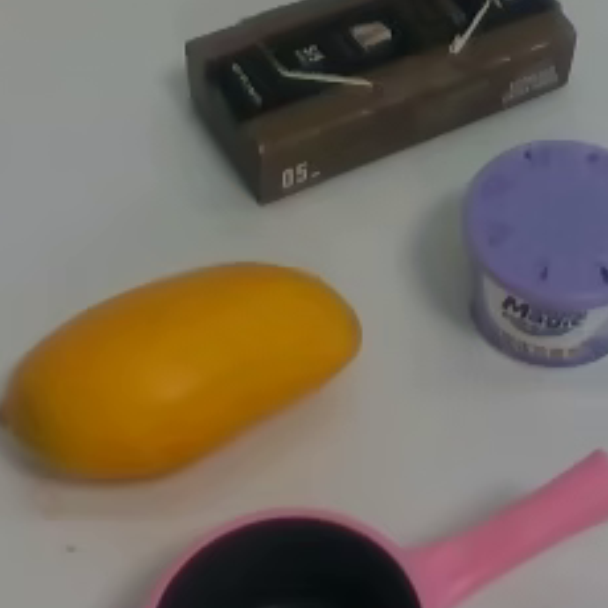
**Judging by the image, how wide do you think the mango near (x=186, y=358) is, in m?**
0.06m, roughly.

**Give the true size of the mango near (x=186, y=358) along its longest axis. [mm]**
Probably 112mm.

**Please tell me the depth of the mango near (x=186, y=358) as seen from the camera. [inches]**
I'd say 21in.

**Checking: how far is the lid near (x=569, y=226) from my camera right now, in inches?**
It's 23in away.

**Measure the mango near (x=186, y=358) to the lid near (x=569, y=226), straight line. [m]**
Looks like 0.15m.

